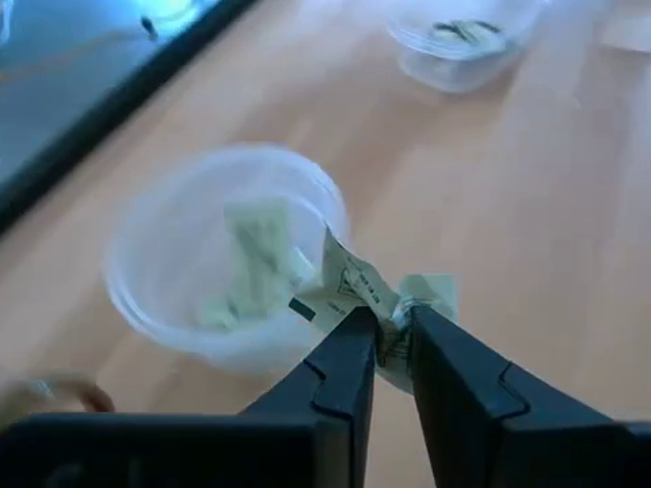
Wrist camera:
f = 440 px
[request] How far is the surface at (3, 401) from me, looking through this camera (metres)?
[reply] Around 0.247 metres.
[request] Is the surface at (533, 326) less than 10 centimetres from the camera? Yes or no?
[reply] no
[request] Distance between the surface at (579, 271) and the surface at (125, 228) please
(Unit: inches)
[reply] 9.6 inches
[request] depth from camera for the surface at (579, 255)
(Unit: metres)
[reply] I'd say 0.258 metres.
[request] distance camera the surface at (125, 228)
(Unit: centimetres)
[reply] The depth is 19.3 centimetres.
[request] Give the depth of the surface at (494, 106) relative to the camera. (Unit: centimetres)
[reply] Approximately 34.6 centimetres.
